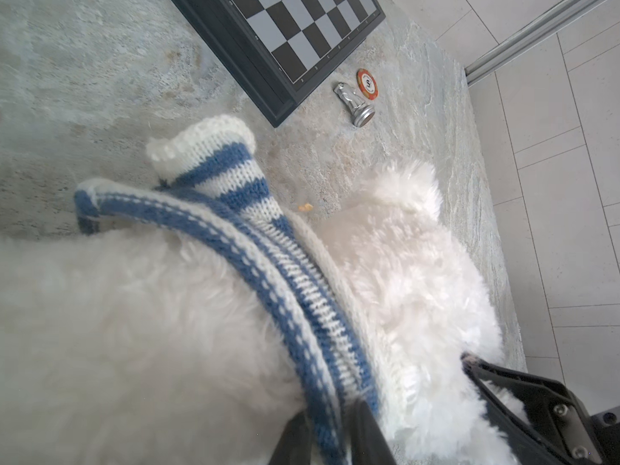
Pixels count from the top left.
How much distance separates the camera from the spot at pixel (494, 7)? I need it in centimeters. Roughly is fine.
57 cm
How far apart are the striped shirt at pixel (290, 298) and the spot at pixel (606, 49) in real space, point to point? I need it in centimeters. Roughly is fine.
81 cm
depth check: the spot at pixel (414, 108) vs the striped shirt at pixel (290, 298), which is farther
the spot at pixel (414, 108)
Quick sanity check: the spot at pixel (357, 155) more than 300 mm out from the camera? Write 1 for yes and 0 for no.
1
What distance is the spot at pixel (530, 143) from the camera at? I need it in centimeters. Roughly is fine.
62 cm
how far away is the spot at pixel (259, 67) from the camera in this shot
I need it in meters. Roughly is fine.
0.26 m
